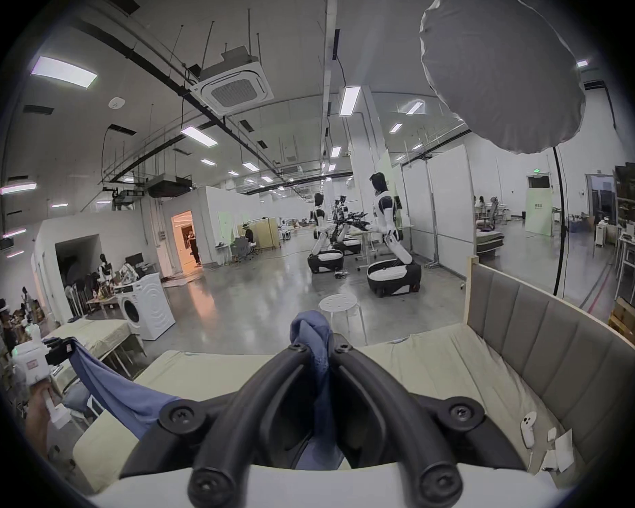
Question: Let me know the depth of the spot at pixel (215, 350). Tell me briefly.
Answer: The camera is 1.77m from the spot at pixel (215, 350).

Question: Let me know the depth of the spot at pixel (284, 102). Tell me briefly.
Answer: The camera is 5.26m from the spot at pixel (284, 102).

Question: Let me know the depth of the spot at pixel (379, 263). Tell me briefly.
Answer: The camera is 2.63m from the spot at pixel (379, 263).

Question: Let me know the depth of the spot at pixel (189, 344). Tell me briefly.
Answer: The camera is 1.89m from the spot at pixel (189, 344).

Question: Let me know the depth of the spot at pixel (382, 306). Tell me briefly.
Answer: The camera is 2.20m from the spot at pixel (382, 306).

